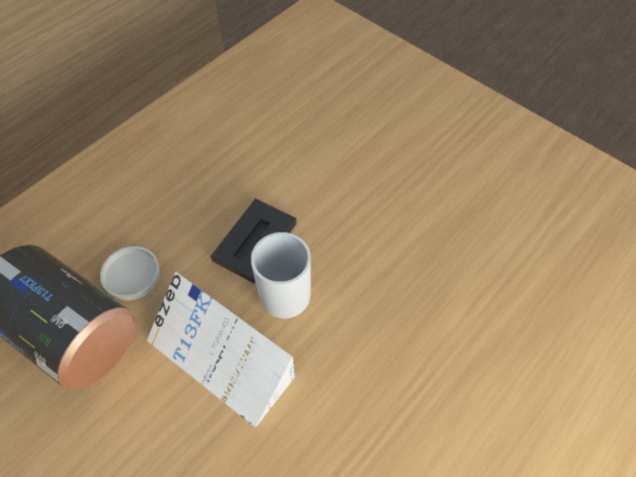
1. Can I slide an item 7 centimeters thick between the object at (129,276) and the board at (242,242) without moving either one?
No
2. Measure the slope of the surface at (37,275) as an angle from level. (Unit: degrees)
Around 20 degrees
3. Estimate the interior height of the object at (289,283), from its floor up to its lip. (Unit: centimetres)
Around 7 centimeters
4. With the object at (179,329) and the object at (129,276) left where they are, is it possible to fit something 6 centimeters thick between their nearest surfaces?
No
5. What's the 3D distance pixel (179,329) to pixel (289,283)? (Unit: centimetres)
Around 11 centimeters
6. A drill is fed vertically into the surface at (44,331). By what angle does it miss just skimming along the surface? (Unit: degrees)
Around 65 degrees
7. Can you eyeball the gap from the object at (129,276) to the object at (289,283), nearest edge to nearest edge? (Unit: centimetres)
Around 9 centimeters
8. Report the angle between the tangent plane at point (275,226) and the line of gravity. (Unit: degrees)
Around 90 degrees
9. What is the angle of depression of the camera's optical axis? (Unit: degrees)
Around 59 degrees
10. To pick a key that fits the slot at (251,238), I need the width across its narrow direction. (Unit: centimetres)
Around 1 centimeter
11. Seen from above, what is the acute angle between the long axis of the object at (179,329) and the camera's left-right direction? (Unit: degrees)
Around 37 degrees
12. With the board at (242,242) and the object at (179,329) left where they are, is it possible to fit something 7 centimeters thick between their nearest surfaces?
No
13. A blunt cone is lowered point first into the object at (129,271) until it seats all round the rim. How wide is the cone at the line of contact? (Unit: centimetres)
Around 5 centimeters
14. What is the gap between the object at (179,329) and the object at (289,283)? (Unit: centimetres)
Around 3 centimeters
